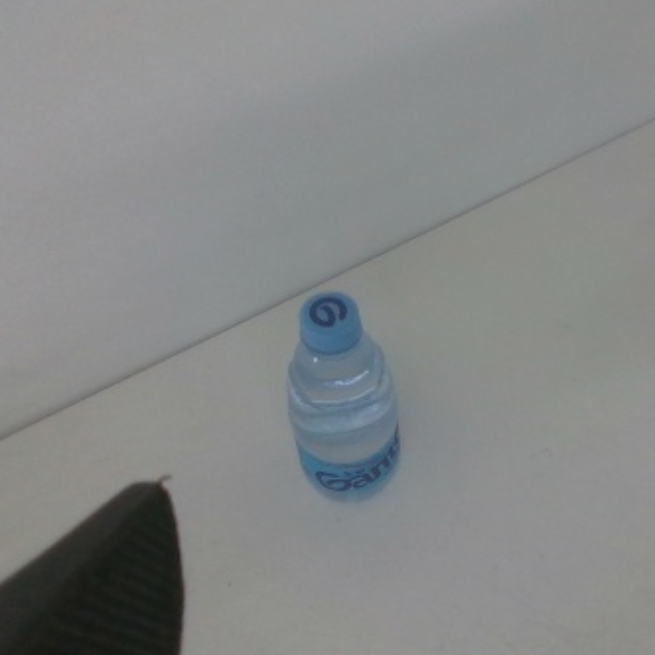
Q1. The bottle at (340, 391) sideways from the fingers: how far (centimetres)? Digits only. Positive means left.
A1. 4.8

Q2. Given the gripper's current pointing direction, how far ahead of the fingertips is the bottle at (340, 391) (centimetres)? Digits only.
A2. 33.9

